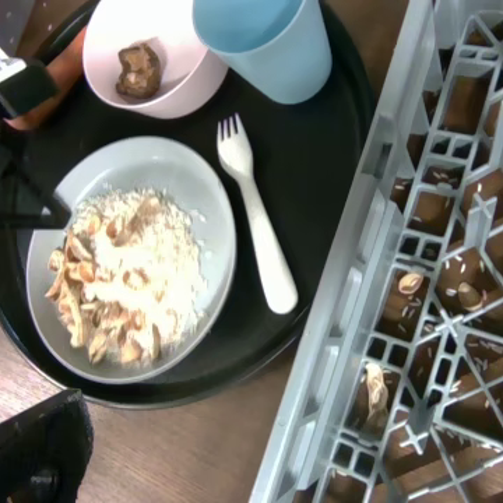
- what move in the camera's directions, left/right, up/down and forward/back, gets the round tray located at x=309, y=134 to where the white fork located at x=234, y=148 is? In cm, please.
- 6 cm to the left, 1 cm down, 1 cm forward
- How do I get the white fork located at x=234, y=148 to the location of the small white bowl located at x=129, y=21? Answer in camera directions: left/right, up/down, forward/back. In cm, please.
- 9 cm to the left, 11 cm up, 3 cm forward
